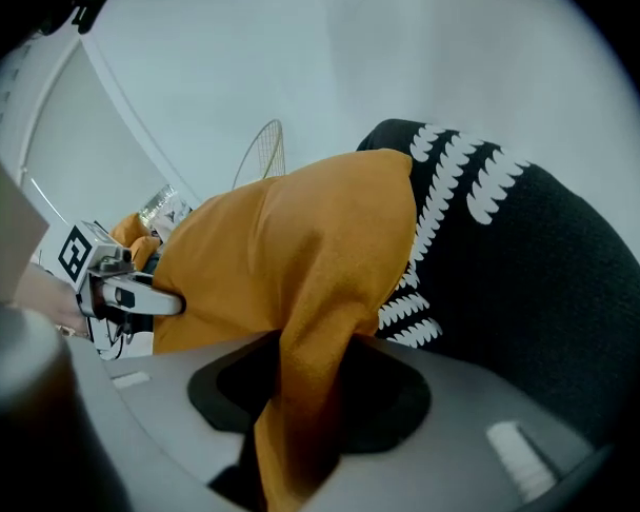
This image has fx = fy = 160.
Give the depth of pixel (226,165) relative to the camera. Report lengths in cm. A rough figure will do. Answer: 103 centimeters
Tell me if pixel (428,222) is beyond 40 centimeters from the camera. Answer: No
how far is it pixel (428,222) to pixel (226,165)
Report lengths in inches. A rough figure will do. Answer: 53 inches
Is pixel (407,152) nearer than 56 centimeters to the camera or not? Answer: Yes
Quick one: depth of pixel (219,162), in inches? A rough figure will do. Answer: 39 inches
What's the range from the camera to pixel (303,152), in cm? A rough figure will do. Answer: 107 centimeters
